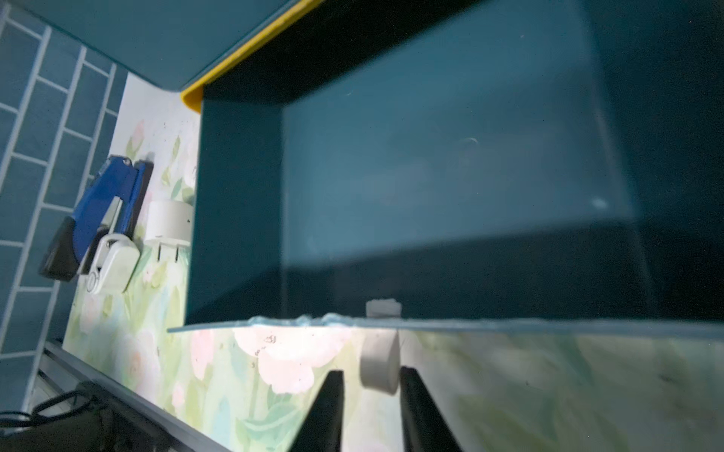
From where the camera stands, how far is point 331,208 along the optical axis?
0.154m

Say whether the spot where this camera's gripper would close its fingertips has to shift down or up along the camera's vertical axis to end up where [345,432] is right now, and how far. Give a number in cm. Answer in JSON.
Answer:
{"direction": "down", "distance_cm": 4.7}

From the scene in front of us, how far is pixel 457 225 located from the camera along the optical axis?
118mm

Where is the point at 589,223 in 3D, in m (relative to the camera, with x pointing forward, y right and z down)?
(0.096, 0.086, -0.004)

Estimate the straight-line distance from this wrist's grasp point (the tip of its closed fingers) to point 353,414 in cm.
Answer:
5.4

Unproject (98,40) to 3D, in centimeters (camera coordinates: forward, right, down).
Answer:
(9.6, -10.1, -6.8)

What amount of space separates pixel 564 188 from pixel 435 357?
8.6 cm

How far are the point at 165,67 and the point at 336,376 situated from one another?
139 millimetres

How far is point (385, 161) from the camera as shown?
140 millimetres

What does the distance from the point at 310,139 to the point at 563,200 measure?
0.141 m

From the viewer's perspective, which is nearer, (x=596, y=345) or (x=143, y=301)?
(x=596, y=345)

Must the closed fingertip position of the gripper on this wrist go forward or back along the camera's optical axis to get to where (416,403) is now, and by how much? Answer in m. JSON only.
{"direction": "back", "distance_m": 0.021}

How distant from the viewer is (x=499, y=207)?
111mm

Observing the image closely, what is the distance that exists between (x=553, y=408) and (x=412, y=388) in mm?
60

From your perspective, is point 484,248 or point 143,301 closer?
point 484,248

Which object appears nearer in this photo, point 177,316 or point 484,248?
point 484,248

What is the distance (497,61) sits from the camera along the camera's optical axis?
12.1 cm

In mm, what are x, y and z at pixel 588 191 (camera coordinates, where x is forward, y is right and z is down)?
(98, 87, -15)

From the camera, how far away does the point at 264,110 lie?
16.4cm

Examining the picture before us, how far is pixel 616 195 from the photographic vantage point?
9.4 centimetres

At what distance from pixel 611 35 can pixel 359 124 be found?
0.112 m

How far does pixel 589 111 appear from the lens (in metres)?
0.102

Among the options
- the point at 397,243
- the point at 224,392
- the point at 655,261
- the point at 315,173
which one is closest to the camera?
the point at 655,261

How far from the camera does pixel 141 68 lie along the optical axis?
4.31 inches

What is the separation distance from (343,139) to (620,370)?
15.7 centimetres

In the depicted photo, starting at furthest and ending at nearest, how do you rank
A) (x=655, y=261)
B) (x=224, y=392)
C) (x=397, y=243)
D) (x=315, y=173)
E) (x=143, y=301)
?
1. (x=143, y=301)
2. (x=224, y=392)
3. (x=315, y=173)
4. (x=397, y=243)
5. (x=655, y=261)

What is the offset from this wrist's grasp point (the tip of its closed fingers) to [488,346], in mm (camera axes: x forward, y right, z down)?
(13, 52, -5)
